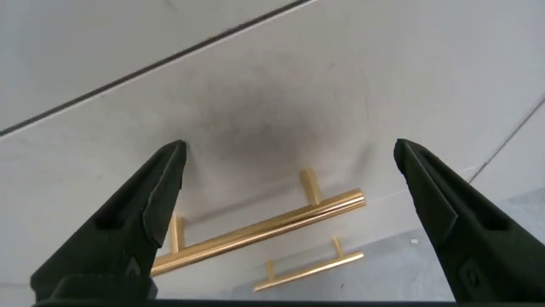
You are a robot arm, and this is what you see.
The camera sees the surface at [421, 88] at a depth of 5.5 inches.
